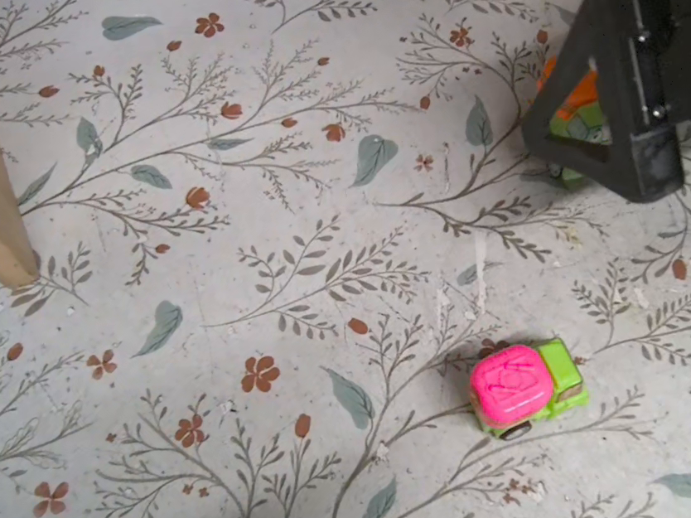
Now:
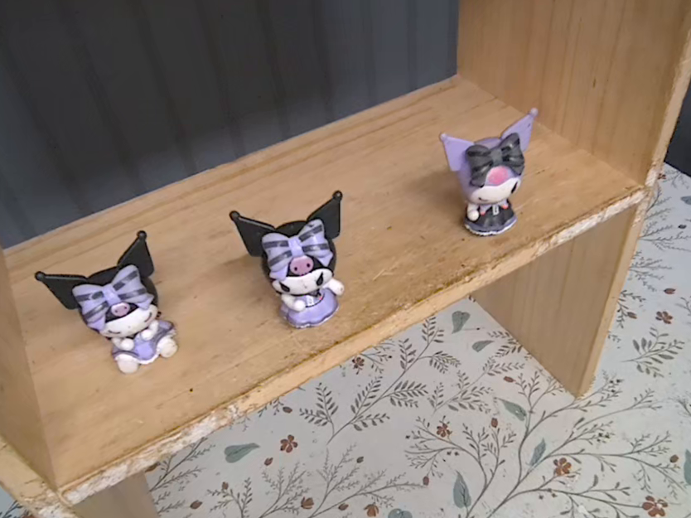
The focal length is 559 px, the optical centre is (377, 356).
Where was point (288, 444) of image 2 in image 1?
[209, 26]
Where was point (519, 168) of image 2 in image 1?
out of view
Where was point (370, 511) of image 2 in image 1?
[332, 134]
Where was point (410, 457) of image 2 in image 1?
[404, 68]
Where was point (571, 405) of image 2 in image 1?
hidden
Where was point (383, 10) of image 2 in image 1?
out of view
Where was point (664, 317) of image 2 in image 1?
out of view
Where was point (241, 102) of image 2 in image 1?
out of view
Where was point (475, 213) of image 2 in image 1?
out of view
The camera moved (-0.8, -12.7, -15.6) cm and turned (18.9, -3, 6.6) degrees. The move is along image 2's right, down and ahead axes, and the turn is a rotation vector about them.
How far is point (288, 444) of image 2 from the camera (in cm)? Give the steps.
In image 1: (209, 26)
Lens distortion: small, but non-square pixels can throw off triangulation
Estimated depth ≈ 51.4 cm
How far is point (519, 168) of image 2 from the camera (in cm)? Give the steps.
In image 1: out of view, so can't triangulate
Estimated depth ≈ 30.5 cm
